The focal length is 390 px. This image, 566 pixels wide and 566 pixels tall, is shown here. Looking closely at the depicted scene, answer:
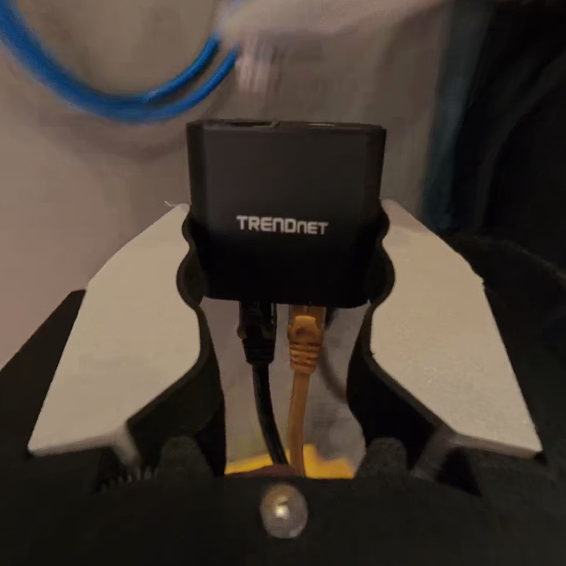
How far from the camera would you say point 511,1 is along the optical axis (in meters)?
0.300

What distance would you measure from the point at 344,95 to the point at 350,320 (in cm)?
18.7

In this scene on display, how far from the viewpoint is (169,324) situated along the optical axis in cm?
8.2

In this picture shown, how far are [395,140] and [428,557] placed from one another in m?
0.293

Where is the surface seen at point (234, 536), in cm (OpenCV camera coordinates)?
(-0.6, 3.0, 5.1)

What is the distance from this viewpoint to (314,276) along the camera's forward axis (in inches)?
4.43

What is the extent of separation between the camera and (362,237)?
106 millimetres

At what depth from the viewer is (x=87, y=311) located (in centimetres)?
8.5

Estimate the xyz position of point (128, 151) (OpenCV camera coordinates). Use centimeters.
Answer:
(-9.0, -7.8, 22.1)

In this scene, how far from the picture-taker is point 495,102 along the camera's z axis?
301 mm

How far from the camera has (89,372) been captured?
2.89 inches

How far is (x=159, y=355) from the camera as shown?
7.6cm

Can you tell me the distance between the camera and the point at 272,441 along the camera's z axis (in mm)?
155

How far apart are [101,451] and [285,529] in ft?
0.098

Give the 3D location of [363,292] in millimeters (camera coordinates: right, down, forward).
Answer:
(24, 2, 115)
